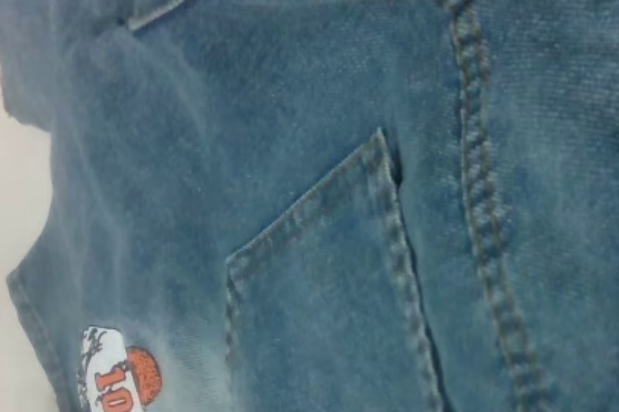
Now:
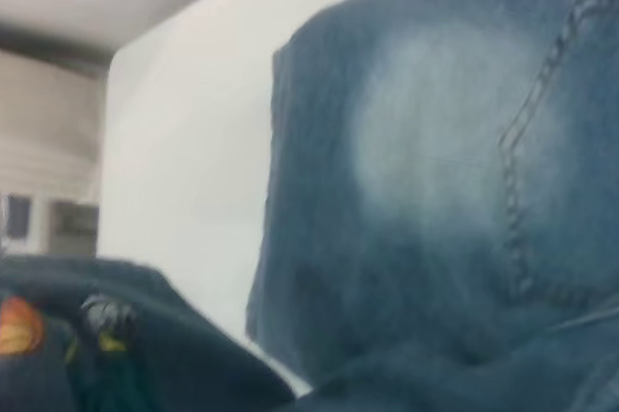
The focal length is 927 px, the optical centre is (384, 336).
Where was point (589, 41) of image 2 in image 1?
out of view
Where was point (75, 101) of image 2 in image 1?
out of view
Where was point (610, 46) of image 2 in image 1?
out of view
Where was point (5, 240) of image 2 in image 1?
out of view
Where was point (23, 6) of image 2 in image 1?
out of view
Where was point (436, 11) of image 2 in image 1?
out of view
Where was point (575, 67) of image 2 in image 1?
out of view
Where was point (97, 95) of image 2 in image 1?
out of view
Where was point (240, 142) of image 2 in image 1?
out of view
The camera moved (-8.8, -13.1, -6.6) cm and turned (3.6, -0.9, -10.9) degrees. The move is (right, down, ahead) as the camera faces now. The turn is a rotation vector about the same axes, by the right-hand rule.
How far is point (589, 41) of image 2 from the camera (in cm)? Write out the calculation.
Match in image 1: out of view, so can't triangulate
Depth: about 36.6 cm
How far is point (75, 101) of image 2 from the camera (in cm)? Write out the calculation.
Match in image 1: out of view, so can't triangulate
Depth: about 103.0 cm
